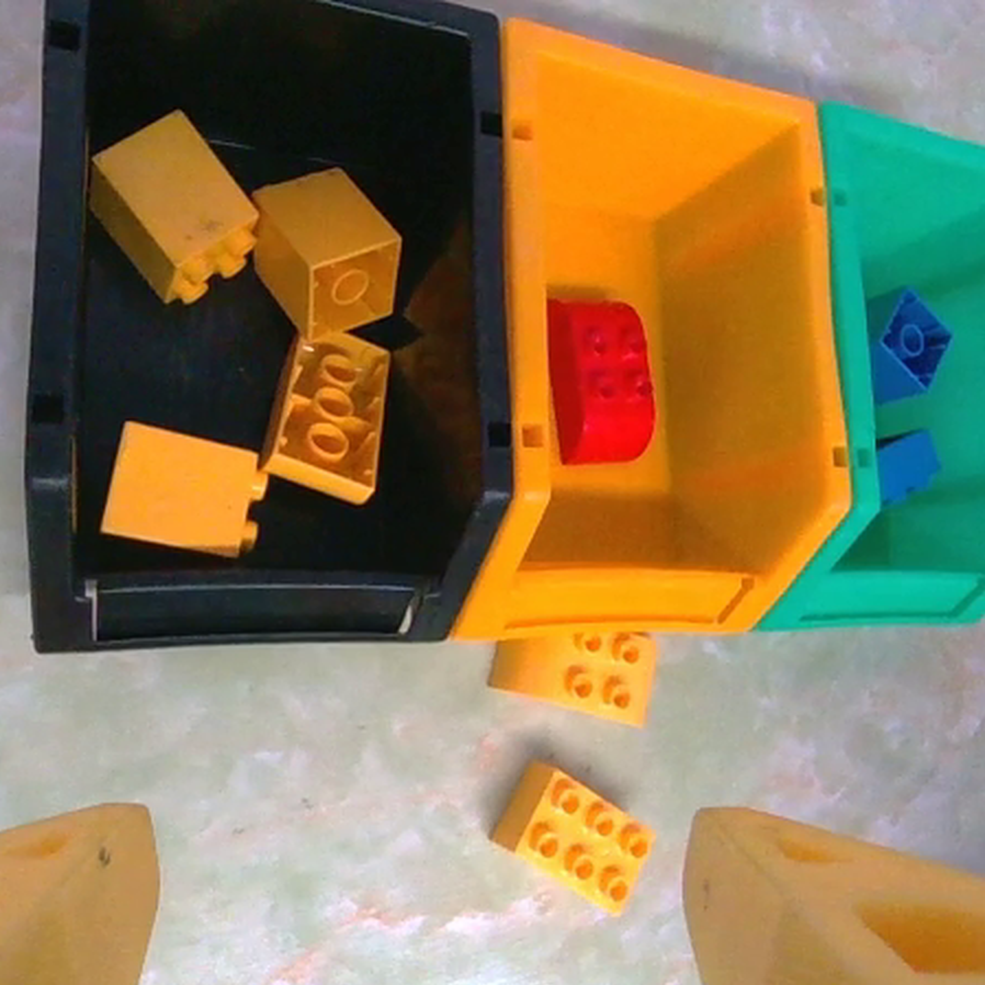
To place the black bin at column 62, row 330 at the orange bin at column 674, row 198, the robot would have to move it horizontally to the right in the image.
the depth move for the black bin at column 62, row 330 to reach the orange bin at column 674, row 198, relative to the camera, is farther
